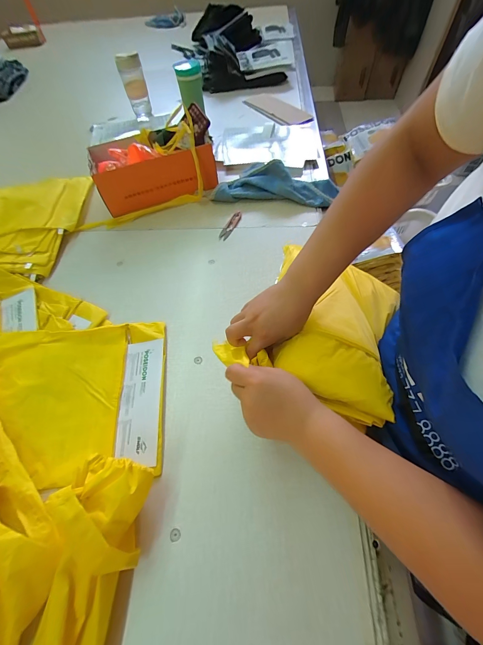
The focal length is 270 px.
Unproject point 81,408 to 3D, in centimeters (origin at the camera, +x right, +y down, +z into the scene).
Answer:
(-26.5, 14.2, 44.7)

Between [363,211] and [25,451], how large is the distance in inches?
23.33

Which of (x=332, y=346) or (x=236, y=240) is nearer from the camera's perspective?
(x=332, y=346)

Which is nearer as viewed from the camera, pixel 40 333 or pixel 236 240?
pixel 40 333

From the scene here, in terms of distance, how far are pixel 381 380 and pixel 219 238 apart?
1.568 feet

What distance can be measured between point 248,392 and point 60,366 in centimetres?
36.9

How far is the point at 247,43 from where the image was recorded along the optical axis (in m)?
1.423

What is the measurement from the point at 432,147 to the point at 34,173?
1.650 metres

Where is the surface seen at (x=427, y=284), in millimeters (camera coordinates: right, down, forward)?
(136, -27, 197)

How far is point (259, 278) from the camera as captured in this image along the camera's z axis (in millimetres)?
588

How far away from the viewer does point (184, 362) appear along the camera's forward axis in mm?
485

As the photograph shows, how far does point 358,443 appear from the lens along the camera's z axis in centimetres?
26.8

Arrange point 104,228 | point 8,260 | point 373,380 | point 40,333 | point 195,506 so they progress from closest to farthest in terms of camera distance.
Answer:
point 373,380 < point 195,506 < point 40,333 < point 8,260 < point 104,228

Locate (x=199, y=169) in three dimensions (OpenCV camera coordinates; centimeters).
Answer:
(-10.9, -40.1, 70.6)

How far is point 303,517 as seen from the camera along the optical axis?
35.1cm

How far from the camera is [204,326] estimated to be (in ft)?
1.725

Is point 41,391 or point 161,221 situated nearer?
point 41,391

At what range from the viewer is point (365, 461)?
256 millimetres

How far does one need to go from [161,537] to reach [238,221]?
2.086 feet

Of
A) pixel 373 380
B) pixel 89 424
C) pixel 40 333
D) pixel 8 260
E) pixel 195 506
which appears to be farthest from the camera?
pixel 8 260

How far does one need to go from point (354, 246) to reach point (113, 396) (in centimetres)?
44.1

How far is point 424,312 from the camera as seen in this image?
197 millimetres

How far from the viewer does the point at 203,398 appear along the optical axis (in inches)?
17.66
